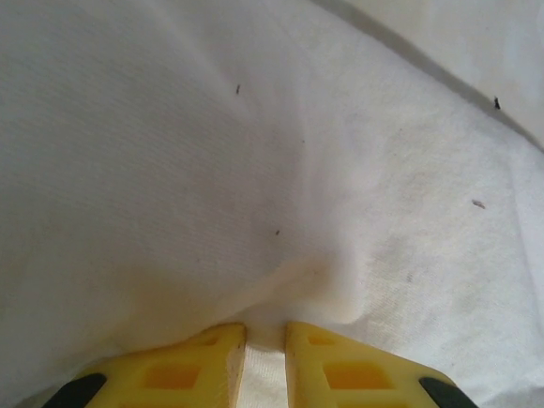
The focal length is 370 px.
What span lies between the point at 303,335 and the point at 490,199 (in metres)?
0.083

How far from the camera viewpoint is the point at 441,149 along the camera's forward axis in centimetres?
10.8

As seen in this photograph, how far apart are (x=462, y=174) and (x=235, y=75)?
3.07 inches

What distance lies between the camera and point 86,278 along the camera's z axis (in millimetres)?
70

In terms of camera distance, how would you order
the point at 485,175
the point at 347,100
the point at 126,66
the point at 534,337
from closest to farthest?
the point at 126,66 → the point at 347,100 → the point at 485,175 → the point at 534,337

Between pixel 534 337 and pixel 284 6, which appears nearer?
pixel 284 6

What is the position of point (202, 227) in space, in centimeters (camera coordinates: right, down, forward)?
(-1.5, 0.5, 7.6)

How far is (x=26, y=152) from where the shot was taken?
62 millimetres

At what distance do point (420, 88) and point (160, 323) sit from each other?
0.285 feet

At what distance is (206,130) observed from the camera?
2.94 inches

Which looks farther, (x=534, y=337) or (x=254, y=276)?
(x=534, y=337)

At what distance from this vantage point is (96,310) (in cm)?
7.0

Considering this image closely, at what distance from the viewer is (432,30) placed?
0.096 m

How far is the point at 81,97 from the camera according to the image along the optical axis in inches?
2.53

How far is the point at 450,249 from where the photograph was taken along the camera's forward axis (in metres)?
0.122

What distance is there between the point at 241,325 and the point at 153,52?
65 millimetres

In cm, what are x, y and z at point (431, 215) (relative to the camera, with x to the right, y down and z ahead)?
(4.9, 0.3, 11.4)

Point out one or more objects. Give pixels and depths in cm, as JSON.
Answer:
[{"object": "cream t-shirt", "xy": [246, 164], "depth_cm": 8.0}]
